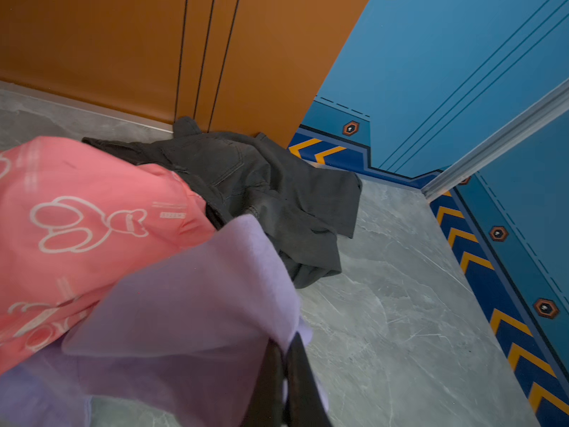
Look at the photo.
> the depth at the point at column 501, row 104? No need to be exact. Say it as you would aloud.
six hundred twelve millimetres
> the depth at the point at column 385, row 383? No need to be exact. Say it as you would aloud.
four hundred twenty-eight millimetres
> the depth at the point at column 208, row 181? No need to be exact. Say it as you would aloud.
four hundred sixteen millimetres
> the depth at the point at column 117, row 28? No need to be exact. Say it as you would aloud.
three hundred eighty-three millimetres
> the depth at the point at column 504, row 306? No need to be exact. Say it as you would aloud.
six hundred sixty-four millimetres
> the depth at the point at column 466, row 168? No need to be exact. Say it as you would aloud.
seven hundred seventy millimetres
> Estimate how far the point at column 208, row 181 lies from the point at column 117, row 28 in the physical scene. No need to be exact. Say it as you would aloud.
two hundred sixty-seven millimetres
